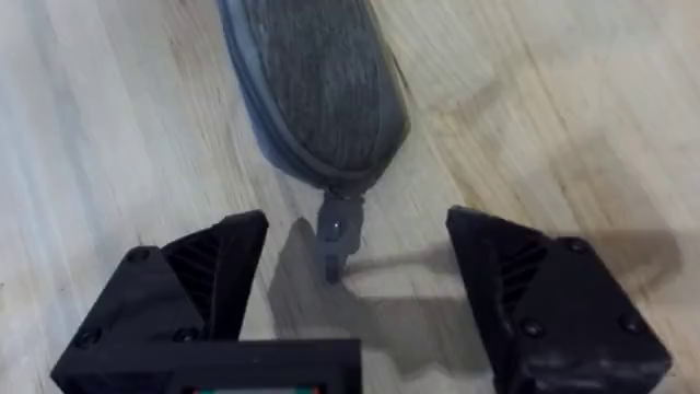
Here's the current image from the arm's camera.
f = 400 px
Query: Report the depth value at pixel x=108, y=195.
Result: roughly 29.1 cm
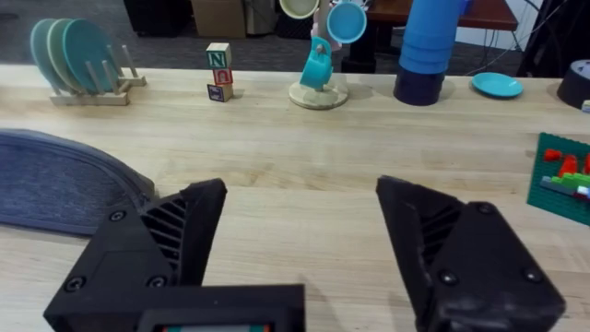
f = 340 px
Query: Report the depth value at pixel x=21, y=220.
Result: roughly 35.8 cm
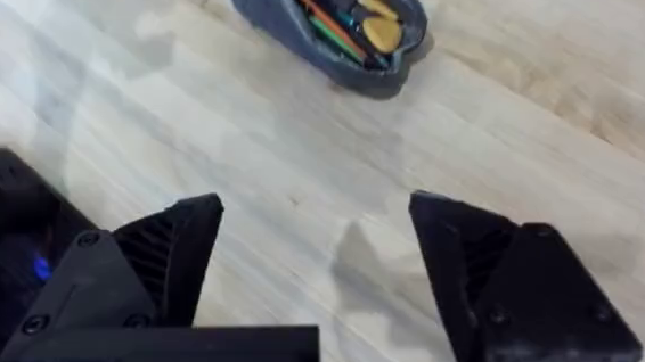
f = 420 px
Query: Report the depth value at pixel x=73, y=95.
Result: roughly 53.0 cm
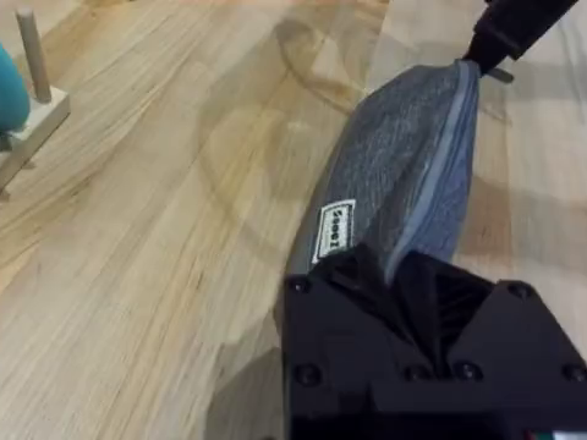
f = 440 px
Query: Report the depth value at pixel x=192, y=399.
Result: roughly 20.5 cm
